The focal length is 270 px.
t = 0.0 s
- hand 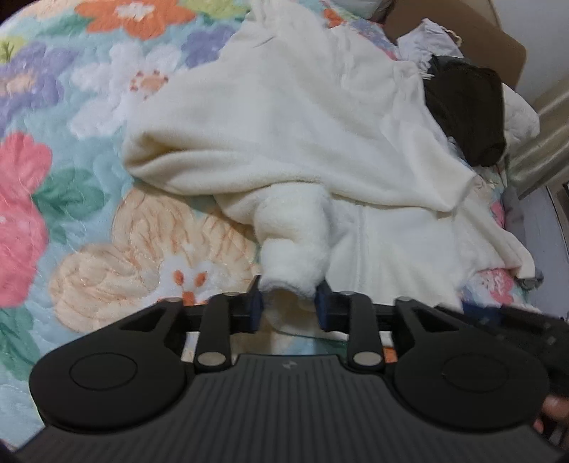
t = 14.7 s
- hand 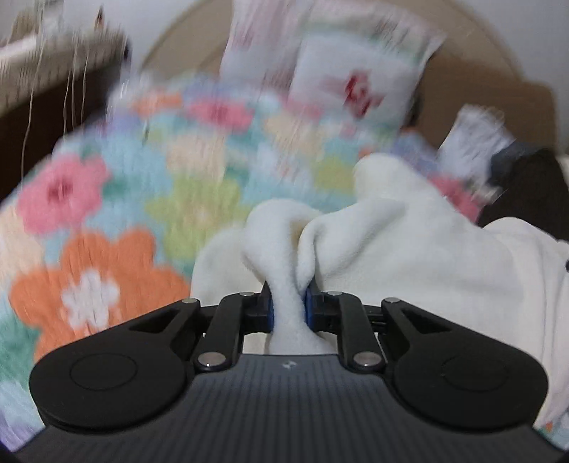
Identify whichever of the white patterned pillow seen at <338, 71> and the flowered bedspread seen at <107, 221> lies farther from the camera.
The white patterned pillow
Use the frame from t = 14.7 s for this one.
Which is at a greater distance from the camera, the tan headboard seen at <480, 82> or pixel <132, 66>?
Pixel <132, 66>
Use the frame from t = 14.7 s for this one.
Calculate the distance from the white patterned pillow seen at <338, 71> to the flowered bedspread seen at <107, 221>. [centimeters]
63.3 cm
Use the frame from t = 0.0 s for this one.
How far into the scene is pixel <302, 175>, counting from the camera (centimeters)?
17.3 cm
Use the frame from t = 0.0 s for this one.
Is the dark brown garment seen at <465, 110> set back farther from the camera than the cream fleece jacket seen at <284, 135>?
Yep
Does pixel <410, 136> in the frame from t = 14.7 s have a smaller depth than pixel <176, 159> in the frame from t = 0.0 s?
Nope
